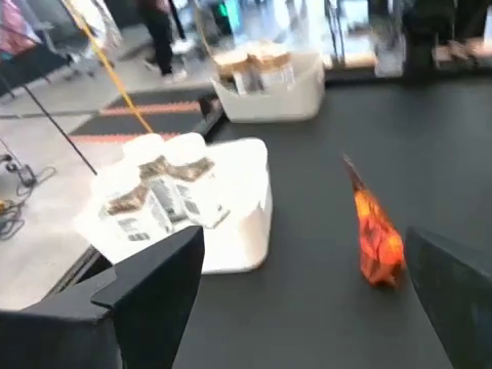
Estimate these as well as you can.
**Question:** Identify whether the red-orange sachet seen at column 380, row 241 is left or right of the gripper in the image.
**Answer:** Right

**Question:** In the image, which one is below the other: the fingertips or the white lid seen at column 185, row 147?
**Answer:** The fingertips

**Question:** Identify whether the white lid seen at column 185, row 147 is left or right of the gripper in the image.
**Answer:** Left

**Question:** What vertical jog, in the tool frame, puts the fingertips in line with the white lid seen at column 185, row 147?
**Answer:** Down 3cm

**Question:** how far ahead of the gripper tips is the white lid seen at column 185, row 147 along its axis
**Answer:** 26cm

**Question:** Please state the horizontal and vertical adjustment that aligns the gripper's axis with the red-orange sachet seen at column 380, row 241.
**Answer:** Right 8cm, down 8cm

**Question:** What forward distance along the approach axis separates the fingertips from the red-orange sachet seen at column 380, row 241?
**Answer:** 15cm

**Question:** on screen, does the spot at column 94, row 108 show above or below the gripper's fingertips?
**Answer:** Above

